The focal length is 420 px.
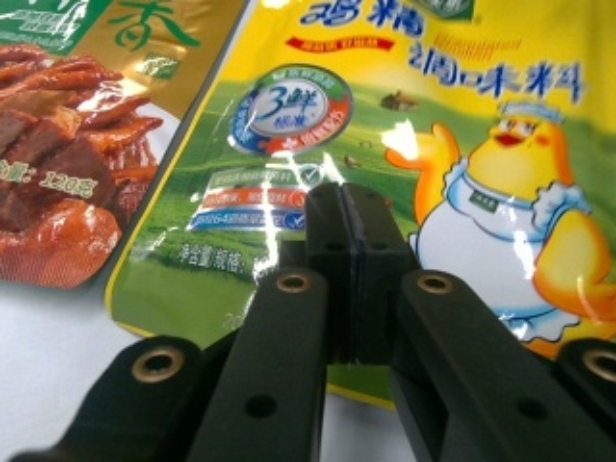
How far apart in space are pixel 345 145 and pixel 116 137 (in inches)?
3.46

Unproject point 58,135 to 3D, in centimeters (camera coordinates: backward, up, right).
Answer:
(-15.2, 3.5, -9.0)

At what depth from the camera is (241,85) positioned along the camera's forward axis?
147 millimetres

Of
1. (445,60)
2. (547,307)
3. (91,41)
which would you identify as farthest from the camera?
(91,41)

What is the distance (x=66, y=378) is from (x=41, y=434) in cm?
1.4

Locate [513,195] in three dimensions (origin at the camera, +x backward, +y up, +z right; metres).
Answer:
(-0.114, 0.010, 0.057)

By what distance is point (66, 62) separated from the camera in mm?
172

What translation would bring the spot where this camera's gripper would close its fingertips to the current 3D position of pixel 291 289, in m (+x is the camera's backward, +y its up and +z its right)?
(0.039, -0.008, -0.014)

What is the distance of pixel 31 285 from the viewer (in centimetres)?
13.2

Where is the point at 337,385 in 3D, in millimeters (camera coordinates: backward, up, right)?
(-91, -34, 7)

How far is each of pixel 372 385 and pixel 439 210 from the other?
0.050 metres

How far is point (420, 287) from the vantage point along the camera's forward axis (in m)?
0.073

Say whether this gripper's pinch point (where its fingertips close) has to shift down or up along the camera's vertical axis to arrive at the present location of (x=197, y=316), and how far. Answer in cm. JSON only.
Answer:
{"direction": "down", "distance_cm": 2.0}

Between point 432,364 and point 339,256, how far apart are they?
2.6cm

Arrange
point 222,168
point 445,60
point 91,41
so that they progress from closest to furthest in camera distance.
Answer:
point 222,168
point 445,60
point 91,41

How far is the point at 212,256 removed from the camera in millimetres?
113

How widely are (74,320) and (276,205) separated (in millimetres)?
71

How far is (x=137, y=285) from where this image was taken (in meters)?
0.119

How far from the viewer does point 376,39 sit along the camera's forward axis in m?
0.148

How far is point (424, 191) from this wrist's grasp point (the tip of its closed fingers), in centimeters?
2.5

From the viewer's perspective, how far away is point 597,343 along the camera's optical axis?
0.061 m

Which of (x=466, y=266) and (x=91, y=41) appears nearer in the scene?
(x=466, y=266)

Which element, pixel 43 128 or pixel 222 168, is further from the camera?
pixel 43 128

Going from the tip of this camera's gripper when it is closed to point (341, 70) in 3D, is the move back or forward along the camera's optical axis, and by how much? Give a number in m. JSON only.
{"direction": "forward", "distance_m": 0.029}

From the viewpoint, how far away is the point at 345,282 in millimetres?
80

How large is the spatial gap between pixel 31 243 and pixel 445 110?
13.8 cm
